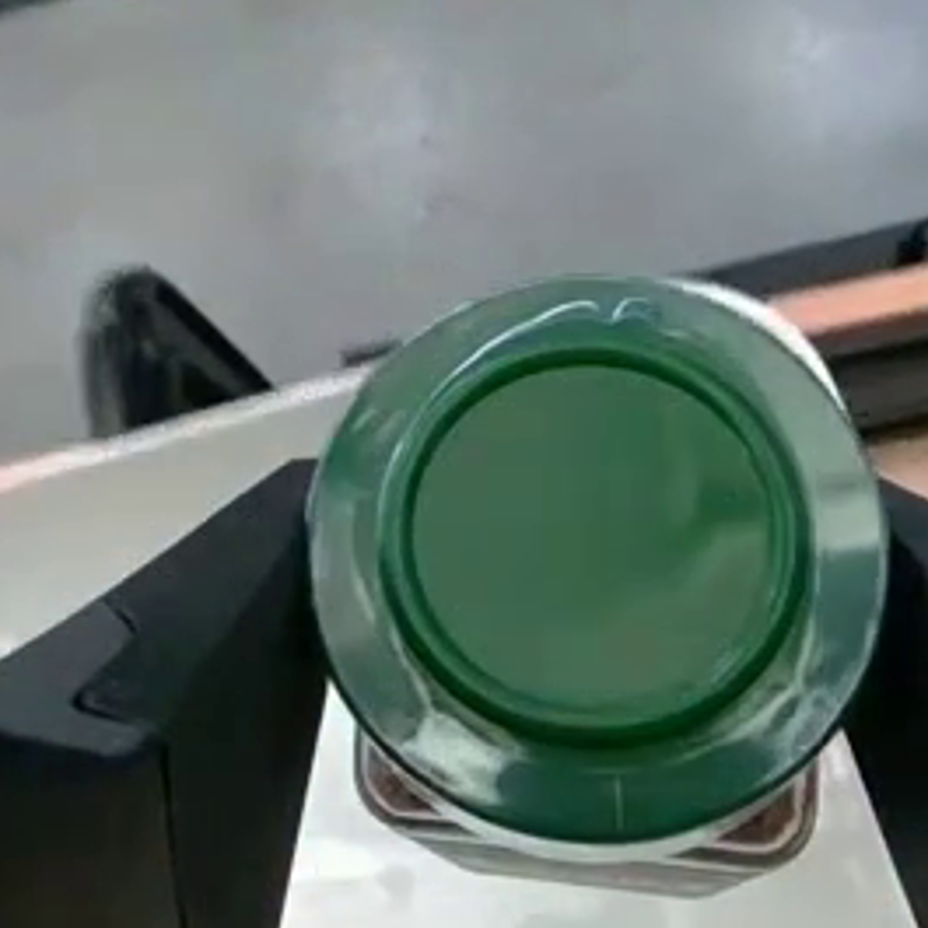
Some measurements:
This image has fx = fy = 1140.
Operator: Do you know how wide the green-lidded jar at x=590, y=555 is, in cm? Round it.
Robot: Around 4 cm
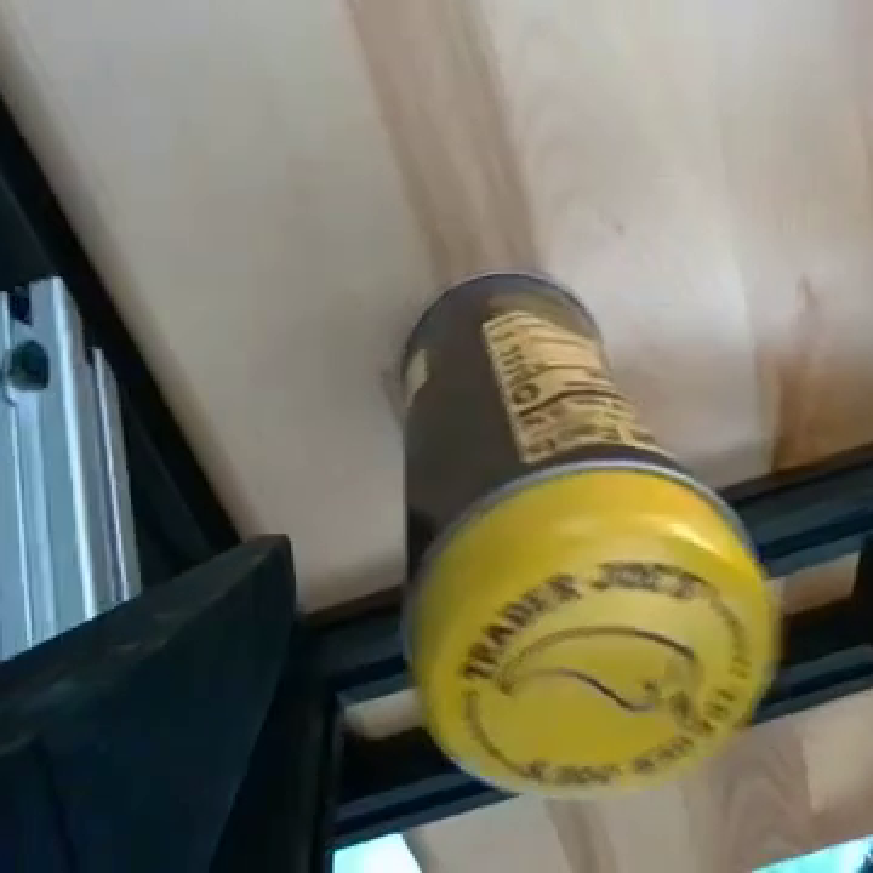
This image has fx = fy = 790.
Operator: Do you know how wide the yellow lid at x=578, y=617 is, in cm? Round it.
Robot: Around 5 cm
